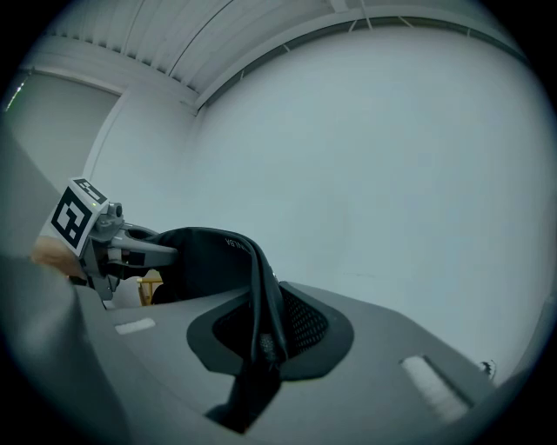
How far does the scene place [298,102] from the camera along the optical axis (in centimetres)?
52.9

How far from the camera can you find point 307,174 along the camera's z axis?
46.5 centimetres

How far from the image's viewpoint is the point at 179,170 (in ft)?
3.961

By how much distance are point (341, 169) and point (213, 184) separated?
2.486 feet

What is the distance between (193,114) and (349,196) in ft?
6.630

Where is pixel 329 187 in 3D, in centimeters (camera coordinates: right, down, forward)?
(17.0, -11.3, 41.8)

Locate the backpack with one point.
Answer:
(209, 256)

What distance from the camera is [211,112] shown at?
3.630 feet

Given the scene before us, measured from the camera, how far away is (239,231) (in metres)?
0.616

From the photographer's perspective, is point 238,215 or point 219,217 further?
point 219,217

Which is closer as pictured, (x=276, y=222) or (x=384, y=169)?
(x=384, y=169)

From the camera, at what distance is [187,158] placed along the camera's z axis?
114.4 cm

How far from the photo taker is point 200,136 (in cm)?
111.1

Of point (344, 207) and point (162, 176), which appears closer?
point (344, 207)

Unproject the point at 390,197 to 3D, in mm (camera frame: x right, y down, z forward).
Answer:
(324, -68, 312)

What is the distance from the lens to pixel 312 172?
1.492ft

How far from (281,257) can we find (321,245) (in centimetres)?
15.8

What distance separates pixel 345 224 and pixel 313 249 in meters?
0.128
